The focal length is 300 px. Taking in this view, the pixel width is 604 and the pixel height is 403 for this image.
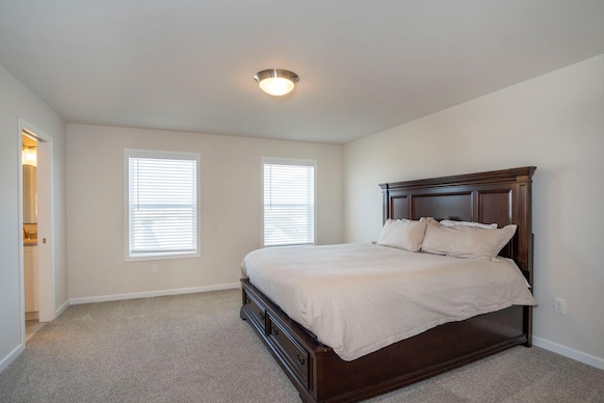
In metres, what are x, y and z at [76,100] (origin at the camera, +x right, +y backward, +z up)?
(-2.45, -3.31, 1.10)

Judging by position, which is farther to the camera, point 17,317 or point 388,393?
point 17,317

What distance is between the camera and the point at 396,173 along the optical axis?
439 centimetres

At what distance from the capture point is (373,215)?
4856 millimetres

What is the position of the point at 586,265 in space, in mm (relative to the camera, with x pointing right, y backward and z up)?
(2352, -2437, -530)

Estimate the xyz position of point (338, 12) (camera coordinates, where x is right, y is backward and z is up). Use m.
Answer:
(0.22, -1.86, 1.15)

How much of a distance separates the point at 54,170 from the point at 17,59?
1.64m

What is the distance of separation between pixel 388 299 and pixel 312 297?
53 cm

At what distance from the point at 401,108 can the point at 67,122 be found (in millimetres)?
4410

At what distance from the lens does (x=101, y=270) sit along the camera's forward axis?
14.1ft

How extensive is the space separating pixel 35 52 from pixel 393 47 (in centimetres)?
269

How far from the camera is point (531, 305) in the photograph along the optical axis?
8.76 feet

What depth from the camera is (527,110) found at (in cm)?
283

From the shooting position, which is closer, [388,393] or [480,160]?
[388,393]

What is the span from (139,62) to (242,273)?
2.41 meters

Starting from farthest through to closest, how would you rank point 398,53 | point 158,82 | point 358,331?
point 158,82
point 398,53
point 358,331

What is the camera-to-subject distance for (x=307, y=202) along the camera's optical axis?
5.54m

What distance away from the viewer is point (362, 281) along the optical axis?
2.02 metres

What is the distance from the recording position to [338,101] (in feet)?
11.1

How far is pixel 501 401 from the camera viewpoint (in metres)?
1.95

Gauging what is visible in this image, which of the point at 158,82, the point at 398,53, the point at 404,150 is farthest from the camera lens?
the point at 404,150

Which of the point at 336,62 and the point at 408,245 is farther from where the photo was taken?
the point at 408,245

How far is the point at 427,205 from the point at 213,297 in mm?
3256
